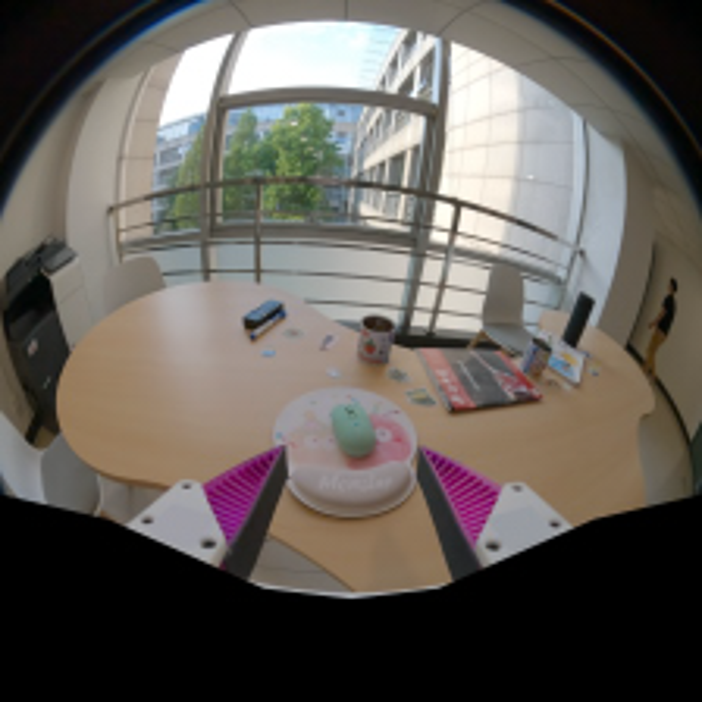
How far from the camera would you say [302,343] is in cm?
63.0

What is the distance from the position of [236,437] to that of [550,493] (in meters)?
0.537

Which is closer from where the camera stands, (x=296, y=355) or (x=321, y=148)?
(x=296, y=355)

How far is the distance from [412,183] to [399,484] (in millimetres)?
1817

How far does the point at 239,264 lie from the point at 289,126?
1047 millimetres

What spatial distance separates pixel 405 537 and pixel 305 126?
1.966 meters

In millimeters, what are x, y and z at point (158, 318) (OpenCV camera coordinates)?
(-573, -95, 661)

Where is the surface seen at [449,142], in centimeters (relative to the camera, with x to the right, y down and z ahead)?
(67.7, -143.1, 138.4)

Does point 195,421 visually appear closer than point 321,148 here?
Yes

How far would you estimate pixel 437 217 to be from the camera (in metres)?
1.665

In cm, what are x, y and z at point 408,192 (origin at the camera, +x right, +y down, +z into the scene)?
(36.9, -101.1, 153.0)

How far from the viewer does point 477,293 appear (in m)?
1.924

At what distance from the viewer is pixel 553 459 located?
38.7 centimetres

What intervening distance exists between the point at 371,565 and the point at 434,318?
6.402 ft

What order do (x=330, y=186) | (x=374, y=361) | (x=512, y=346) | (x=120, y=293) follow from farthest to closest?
1. (x=330, y=186)
2. (x=512, y=346)
3. (x=120, y=293)
4. (x=374, y=361)

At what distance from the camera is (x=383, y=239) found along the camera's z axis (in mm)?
1790

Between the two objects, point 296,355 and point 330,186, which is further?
point 330,186

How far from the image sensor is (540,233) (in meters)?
1.654

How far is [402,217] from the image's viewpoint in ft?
5.607

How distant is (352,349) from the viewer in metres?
0.627

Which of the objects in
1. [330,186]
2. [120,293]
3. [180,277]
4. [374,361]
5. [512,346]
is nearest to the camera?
[374,361]

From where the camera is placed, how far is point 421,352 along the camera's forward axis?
0.636 m

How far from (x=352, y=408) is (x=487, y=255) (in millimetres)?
1949
